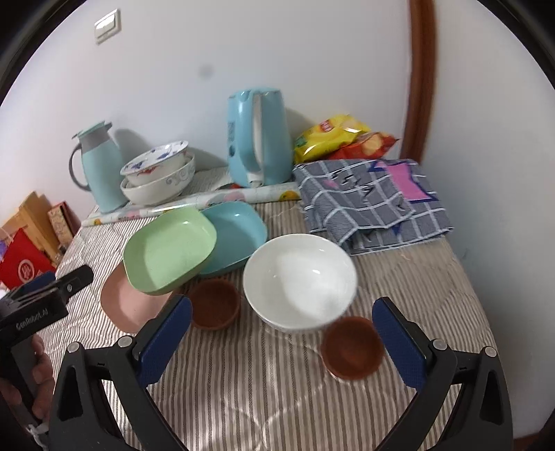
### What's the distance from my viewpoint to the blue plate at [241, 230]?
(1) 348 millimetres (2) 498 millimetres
1

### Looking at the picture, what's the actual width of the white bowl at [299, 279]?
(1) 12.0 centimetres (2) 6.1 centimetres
1

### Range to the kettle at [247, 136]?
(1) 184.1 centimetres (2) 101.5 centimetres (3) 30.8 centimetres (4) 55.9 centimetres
3

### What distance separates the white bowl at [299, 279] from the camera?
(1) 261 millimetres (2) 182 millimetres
1

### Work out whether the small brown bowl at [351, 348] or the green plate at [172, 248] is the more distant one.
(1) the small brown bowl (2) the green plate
2

